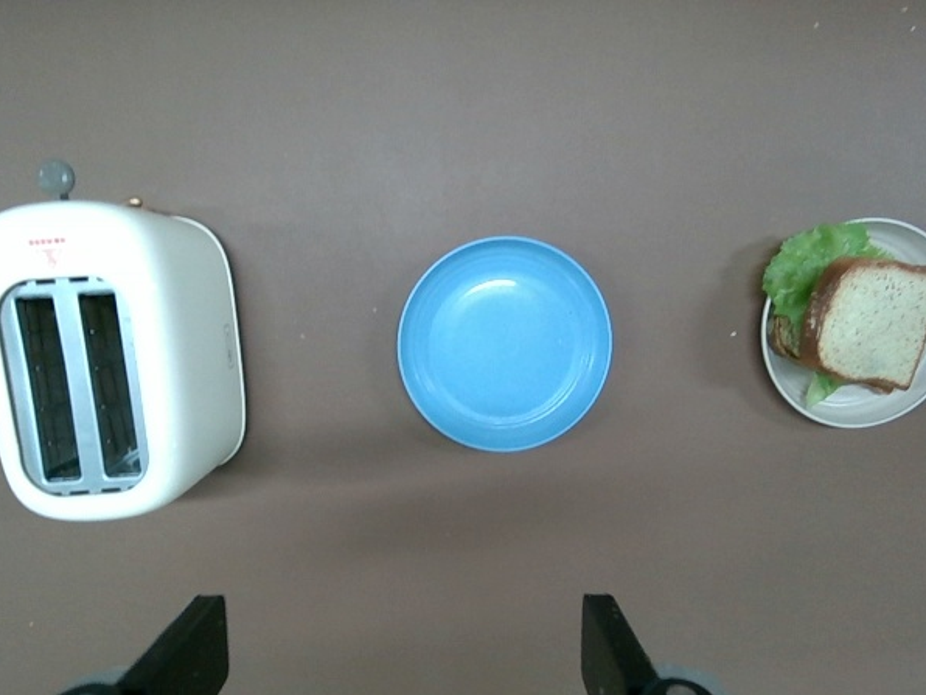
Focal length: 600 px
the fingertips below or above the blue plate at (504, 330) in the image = below
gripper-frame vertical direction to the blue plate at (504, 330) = up
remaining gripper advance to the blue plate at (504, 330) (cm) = 41.6
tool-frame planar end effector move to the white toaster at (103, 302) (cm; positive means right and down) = (-22.8, -9.3)
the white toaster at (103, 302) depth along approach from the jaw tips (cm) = 26.1
